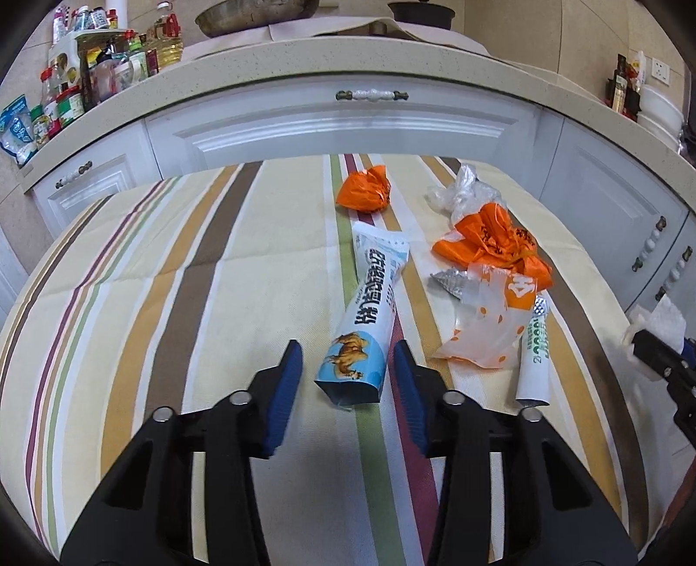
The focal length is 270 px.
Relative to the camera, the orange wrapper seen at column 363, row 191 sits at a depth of 21.3cm.
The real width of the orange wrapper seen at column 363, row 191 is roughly 5.0cm.
